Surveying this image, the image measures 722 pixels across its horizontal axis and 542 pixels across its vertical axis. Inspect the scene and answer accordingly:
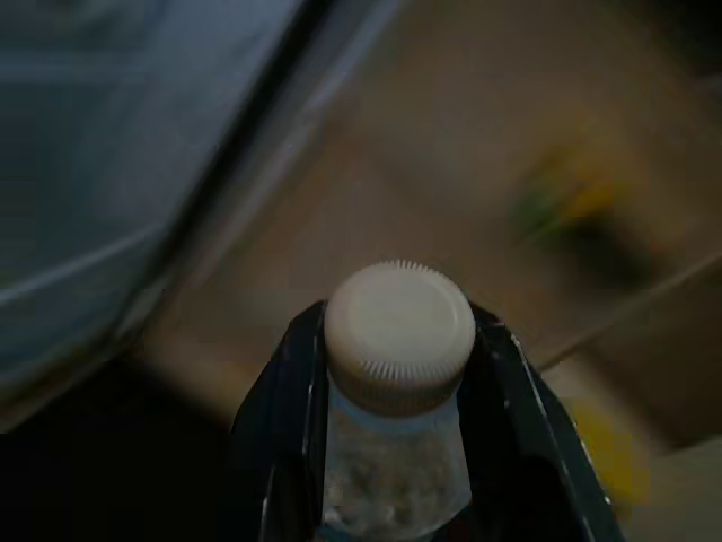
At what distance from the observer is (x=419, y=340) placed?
0.08 metres

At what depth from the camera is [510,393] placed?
0.07m

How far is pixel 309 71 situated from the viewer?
1.553 ft

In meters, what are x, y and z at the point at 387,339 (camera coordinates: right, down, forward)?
(0.004, 0.012, 0.080)

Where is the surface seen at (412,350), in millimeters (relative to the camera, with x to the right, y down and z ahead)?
(8, 14, 79)

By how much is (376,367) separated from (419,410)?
12mm

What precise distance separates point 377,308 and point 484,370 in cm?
2.2

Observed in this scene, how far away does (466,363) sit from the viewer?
0.268 feet

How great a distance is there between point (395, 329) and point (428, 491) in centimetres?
5.1

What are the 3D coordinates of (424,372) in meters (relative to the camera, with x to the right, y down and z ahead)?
(0.010, 0.017, 0.077)

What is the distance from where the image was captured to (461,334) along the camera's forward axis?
0.08m

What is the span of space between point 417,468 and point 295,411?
0.138 ft

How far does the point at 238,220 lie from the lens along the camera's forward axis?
0.57 meters

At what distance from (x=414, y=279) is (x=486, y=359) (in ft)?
0.07

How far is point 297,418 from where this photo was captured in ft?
0.23

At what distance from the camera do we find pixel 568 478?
0.06 metres

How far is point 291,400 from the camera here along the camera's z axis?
2.87 inches
